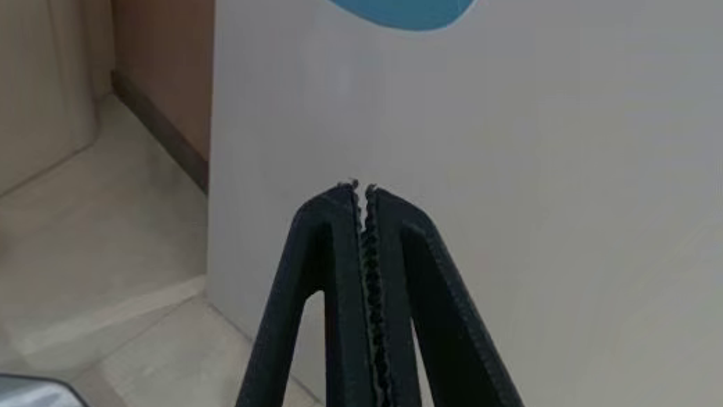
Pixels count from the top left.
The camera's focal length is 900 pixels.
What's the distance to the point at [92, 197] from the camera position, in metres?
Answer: 1.027
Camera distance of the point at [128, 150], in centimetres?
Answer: 106.4
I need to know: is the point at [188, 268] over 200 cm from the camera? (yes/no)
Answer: no
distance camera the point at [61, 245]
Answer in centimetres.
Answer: 99.0
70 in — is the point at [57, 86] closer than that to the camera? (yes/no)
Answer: yes
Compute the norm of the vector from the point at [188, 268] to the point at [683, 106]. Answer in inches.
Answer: 26.4
